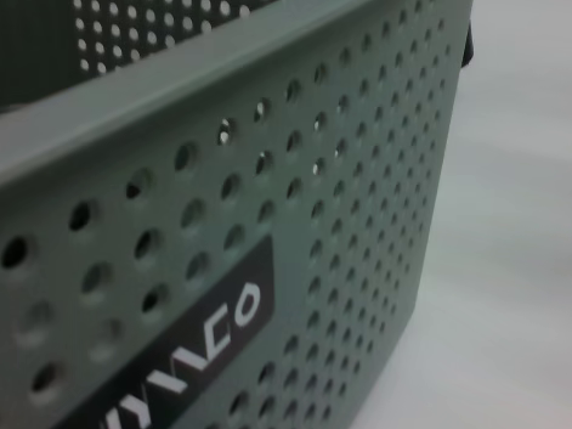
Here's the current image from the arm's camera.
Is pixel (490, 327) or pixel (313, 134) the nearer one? pixel (313, 134)
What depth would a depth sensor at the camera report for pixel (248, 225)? 0.131 m
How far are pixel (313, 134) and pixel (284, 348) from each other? 0.049 m
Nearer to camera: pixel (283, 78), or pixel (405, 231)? pixel (283, 78)
